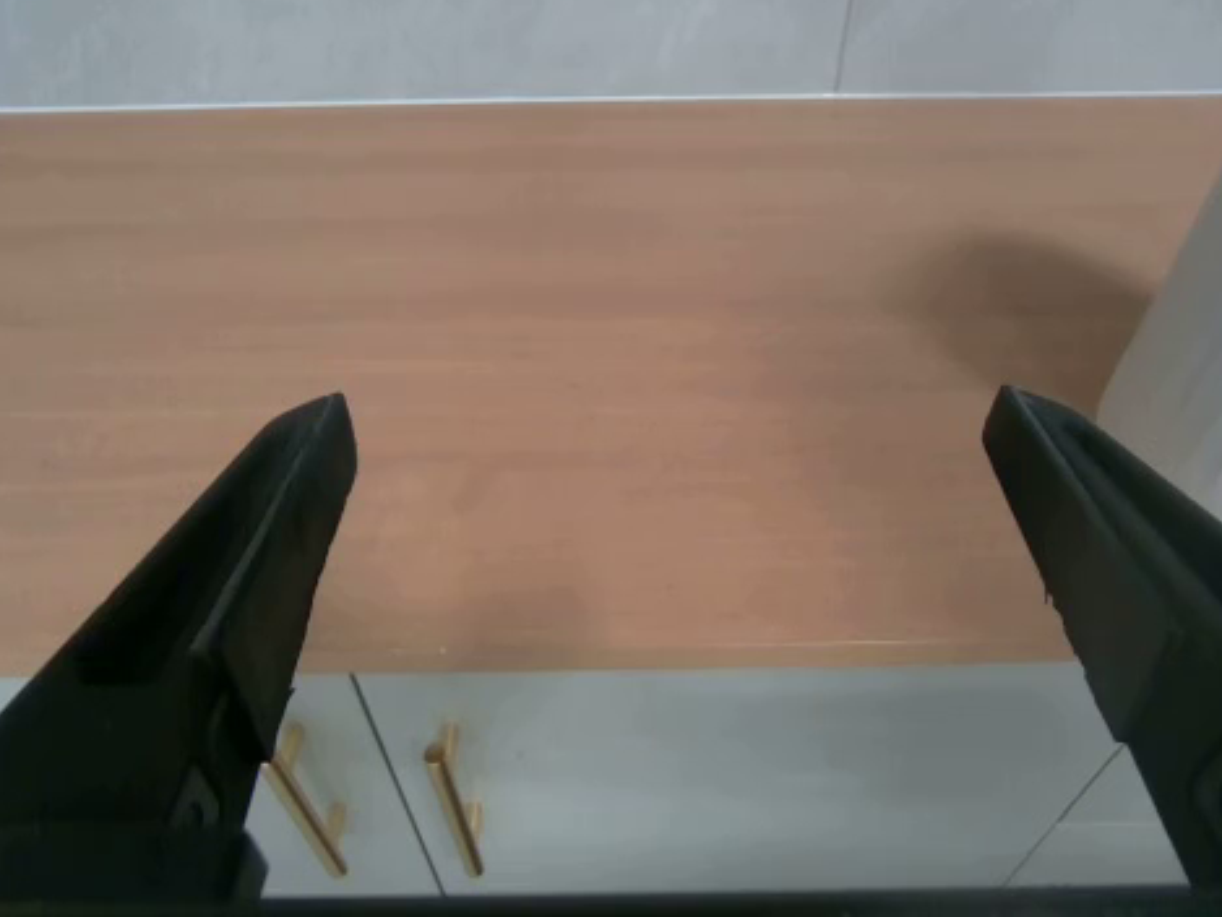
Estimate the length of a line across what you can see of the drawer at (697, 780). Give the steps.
Actual size ≈ 40.8 cm
Edge pixels: (401, 785), (1091, 775)
Size in pixels = √((1091 − 401)² + (785 − 775)²) = 690 px
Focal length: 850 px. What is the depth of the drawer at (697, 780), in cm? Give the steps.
Distance from the camera = focal length × actual size ÷ size in pixels = 850 × 40.8 ÷ 690 = 50.3 cm
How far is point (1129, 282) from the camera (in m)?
0.580
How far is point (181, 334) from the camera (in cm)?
52.7
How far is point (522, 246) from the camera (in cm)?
60.7
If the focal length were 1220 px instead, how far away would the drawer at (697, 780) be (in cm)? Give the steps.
Distance from the camera = focal length × actual size ÷ size in pixels = 1220 × 40.8 ÷ 690 = 72.1 cm
